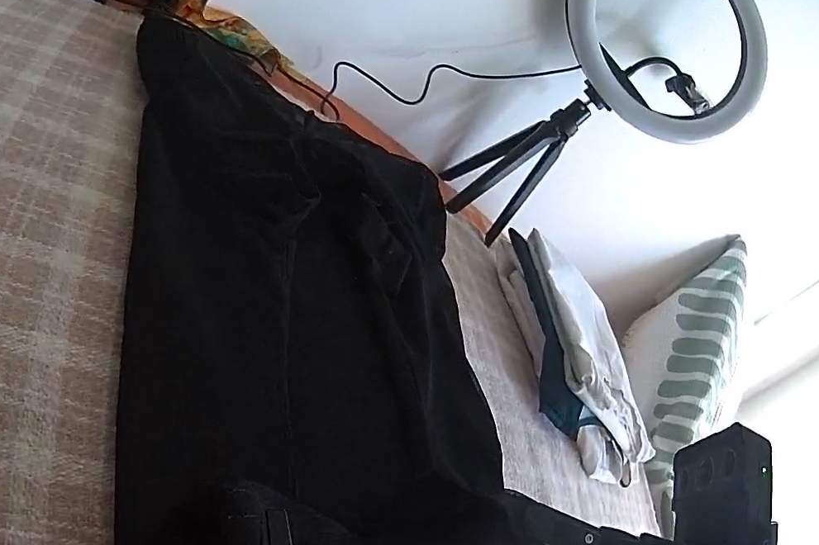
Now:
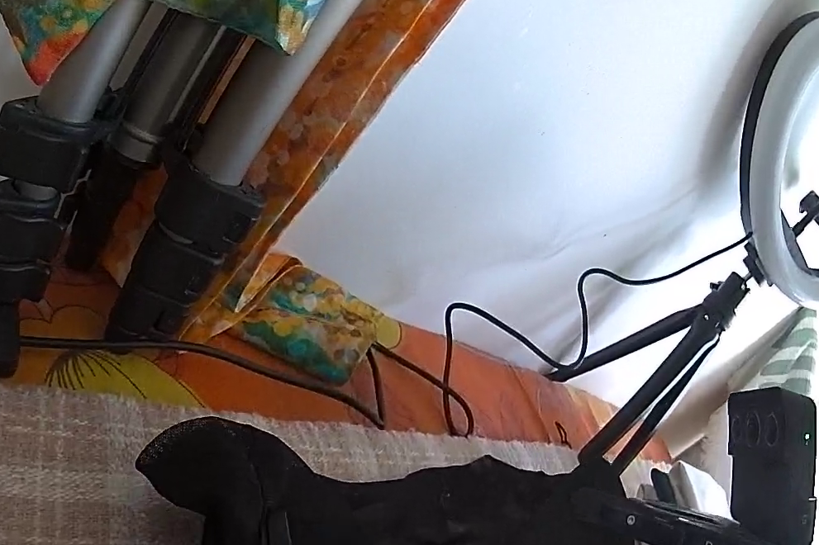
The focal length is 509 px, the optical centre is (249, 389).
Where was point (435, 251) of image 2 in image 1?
[326, 33]
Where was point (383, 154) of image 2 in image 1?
out of view
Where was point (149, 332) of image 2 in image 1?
[162, 5]
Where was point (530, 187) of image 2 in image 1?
[385, 4]
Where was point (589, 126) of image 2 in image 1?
out of view
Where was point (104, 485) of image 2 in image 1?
[130, 31]
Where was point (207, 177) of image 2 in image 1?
out of view
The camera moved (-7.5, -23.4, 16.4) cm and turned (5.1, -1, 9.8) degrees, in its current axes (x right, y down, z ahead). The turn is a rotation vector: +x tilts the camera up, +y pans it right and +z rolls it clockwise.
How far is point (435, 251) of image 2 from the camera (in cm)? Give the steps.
In image 1: (326, 33)
Lens distortion: too large to triangulate
Depth by eye: about 25.1 cm
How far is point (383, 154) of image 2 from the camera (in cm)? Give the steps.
In image 1: out of view, so can't triangulate
Depth by eye: about 19.5 cm
